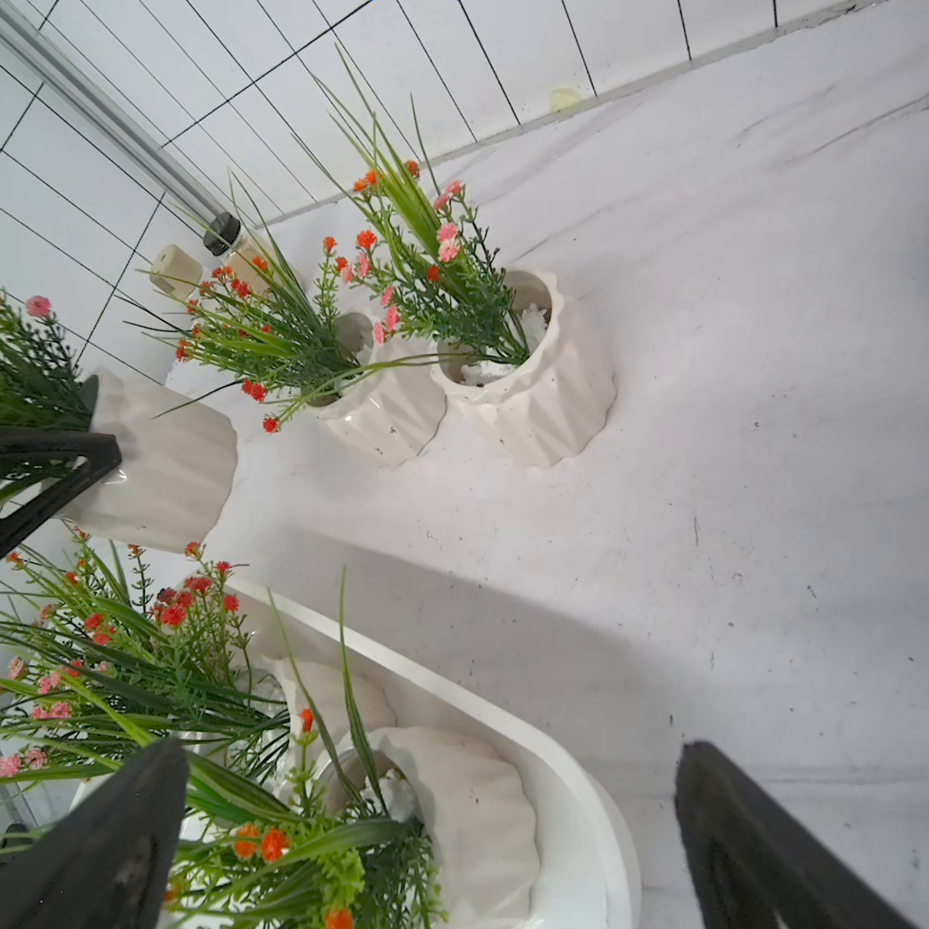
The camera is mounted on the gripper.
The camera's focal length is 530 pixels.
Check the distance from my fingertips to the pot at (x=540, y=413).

Roughly 217 mm.

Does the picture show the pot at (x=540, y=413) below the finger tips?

No.

